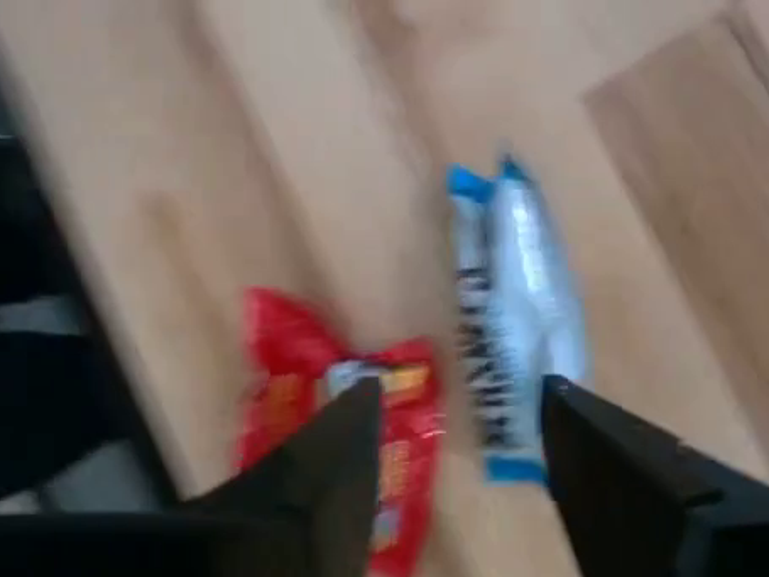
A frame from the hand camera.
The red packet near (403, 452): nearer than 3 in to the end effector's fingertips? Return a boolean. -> true
